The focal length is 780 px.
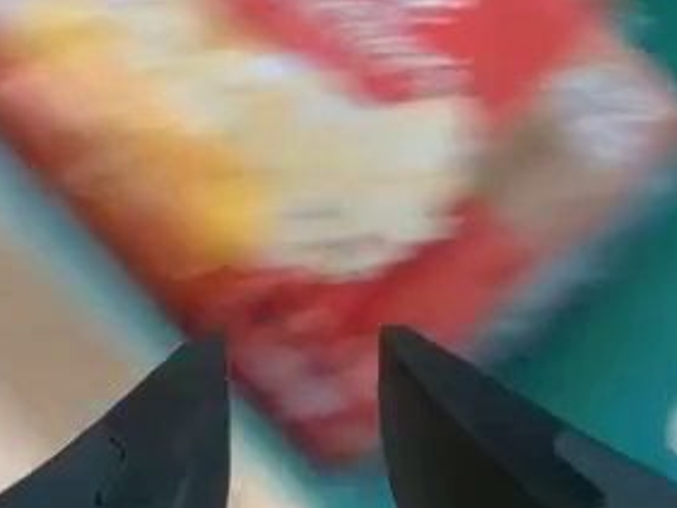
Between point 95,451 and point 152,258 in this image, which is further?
point 152,258

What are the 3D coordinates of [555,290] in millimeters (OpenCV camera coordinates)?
(47, 8, 180)

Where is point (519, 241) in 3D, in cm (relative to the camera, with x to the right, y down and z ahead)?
(3.8, -0.3, 17.3)

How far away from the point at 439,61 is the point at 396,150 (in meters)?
0.021

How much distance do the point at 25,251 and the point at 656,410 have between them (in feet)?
0.506

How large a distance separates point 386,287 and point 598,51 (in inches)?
2.74

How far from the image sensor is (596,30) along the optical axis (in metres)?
0.175

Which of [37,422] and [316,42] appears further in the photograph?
[37,422]

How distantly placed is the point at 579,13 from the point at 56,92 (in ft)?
0.367

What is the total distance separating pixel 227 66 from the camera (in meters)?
0.151

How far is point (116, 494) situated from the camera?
2.36 inches

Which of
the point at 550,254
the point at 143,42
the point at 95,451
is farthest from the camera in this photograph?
the point at 550,254

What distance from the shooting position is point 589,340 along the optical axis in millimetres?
198

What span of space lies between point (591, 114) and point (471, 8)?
35 millimetres

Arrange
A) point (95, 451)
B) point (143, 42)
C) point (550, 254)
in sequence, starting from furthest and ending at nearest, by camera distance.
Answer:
1. point (550, 254)
2. point (143, 42)
3. point (95, 451)

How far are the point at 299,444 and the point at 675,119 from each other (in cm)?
11.0

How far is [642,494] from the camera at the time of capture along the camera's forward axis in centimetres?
6.6

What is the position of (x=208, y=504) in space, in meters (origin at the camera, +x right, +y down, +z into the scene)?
(-0.013, 0.025, 0.077)

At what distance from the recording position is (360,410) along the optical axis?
16.1cm

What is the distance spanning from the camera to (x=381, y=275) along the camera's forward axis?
0.162m

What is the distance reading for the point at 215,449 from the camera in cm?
8.1

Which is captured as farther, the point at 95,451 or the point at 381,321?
the point at 381,321

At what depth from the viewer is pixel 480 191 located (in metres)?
0.168
